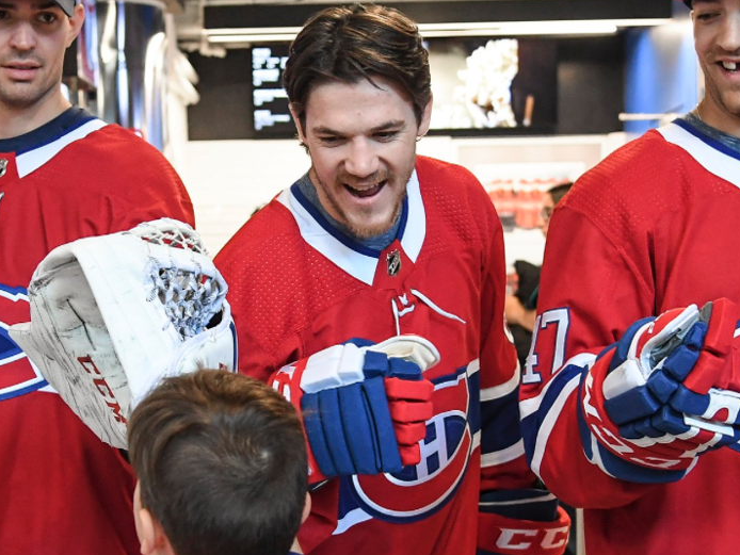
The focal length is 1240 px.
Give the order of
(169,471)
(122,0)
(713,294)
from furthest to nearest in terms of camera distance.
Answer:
1. (122,0)
2. (713,294)
3. (169,471)

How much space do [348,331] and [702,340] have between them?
544 millimetres

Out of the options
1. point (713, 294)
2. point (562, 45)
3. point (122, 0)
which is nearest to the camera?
point (713, 294)

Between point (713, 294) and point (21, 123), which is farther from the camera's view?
point (21, 123)

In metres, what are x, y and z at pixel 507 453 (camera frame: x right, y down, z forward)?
(0.22, 0.29, 2.03)

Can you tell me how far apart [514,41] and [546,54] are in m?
0.23

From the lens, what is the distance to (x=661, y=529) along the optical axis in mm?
1707

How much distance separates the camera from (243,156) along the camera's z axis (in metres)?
9.72

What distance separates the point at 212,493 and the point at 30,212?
89cm

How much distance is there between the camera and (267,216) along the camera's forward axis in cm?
185

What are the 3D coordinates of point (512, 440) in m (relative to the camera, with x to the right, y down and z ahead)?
(0.23, 0.27, 2.03)

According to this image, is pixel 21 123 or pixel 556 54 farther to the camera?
pixel 556 54

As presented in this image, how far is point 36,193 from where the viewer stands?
2.00 metres

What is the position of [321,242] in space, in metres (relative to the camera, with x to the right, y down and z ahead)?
(-0.07, -0.05, 1.81)

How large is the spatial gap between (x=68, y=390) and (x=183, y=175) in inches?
315

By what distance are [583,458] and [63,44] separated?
115 centimetres

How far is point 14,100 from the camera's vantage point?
6.74ft

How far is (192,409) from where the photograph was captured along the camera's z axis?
1.27 meters

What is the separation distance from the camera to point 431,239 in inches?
74.2

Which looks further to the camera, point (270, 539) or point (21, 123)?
point (21, 123)

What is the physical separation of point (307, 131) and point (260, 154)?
797cm

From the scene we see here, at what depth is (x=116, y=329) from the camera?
1.42 metres

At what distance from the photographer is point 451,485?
1838mm
